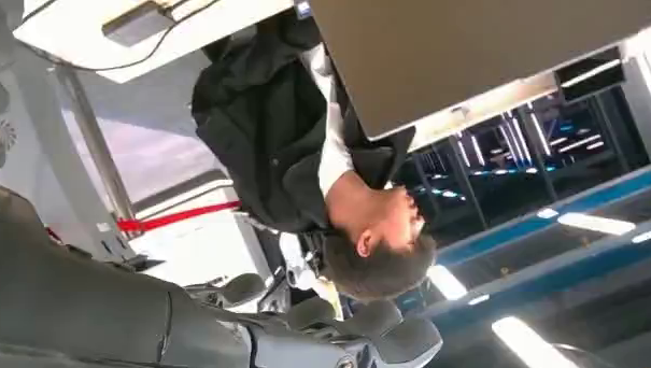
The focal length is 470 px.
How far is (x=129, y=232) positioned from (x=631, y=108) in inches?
232.51

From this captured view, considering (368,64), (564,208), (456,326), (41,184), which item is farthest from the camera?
(564,208)

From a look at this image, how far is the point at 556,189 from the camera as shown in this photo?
19.131ft

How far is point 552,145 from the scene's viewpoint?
5753 millimetres

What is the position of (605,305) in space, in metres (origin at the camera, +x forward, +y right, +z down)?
(3.654, 2.205, 0.956)

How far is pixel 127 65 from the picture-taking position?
2.051 feet

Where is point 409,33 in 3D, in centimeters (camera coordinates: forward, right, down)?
(39.5, 7.1, -12.6)

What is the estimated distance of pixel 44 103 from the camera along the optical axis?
4.926 feet

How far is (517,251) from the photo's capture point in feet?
16.72

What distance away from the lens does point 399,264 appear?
0.92m

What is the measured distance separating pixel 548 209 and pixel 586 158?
83.5 centimetres

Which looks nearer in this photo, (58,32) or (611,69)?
(58,32)

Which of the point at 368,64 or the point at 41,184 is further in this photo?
the point at 41,184

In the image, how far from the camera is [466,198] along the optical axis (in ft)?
19.76

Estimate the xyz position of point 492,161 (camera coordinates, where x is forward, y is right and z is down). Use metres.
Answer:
(5.885, 2.097, -0.276)

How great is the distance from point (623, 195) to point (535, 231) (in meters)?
1.23

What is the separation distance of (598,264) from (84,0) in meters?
4.38

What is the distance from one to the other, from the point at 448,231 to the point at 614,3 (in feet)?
19.22

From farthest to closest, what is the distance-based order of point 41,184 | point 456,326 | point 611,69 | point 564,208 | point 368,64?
1. point 564,208
2. point 456,326
3. point 611,69
4. point 41,184
5. point 368,64

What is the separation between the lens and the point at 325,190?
3.139 feet

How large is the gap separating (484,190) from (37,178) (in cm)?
539.3

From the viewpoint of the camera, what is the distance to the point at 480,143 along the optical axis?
5.87 metres

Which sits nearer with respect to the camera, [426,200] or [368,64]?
[368,64]
